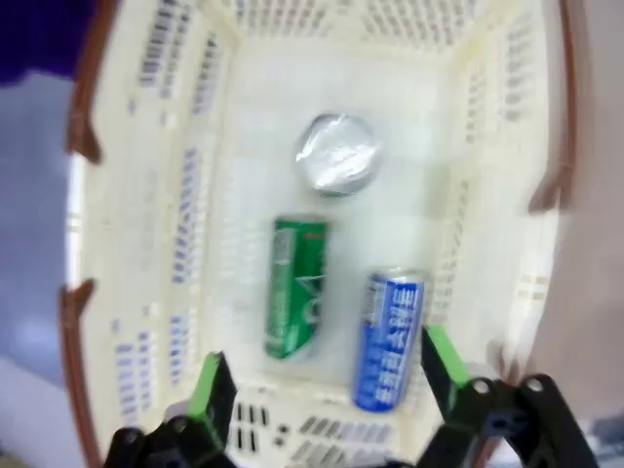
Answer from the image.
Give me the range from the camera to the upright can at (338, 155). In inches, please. Around 8 inches
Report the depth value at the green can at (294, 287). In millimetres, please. Around 300 millimetres
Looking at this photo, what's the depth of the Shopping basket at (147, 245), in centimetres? Around 24 centimetres
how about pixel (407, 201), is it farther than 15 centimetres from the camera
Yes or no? Yes
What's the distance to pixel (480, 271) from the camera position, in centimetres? Around 21 centimetres
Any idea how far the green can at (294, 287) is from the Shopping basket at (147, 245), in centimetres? Around 13 centimetres
